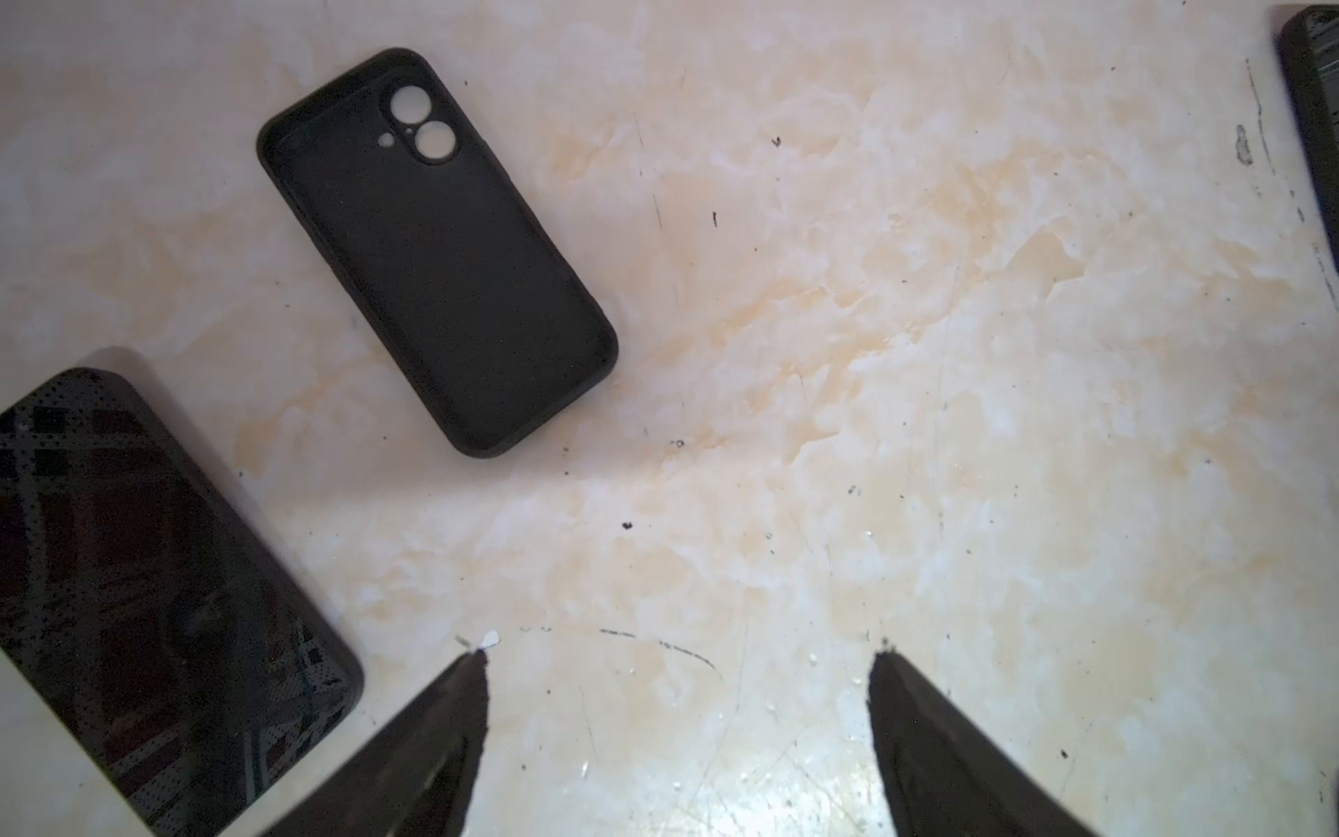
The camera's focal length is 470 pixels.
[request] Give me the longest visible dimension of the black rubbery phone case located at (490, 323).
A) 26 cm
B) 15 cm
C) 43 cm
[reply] B) 15 cm
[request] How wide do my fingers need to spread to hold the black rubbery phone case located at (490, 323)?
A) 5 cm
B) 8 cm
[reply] B) 8 cm
